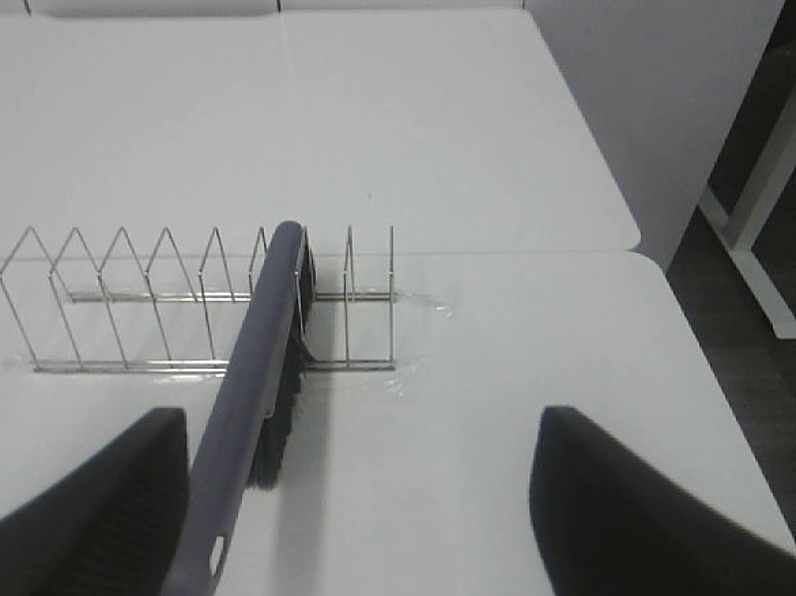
the brush located at (253, 412) horizontal side vs hand: left
end effector to the brush located at (253, 412) axial: 9.2 inches
